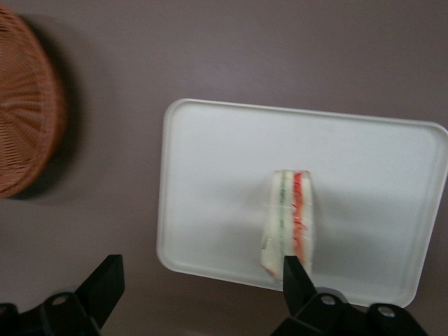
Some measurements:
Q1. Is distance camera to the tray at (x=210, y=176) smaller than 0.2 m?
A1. Nope.

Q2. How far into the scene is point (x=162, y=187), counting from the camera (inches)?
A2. 16.4 in.

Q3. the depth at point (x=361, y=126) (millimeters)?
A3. 356 mm.

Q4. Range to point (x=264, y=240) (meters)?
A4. 0.362 m.

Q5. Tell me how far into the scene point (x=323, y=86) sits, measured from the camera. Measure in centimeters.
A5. 35.6 cm.

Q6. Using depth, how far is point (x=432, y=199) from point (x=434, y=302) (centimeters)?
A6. 14.8 cm.

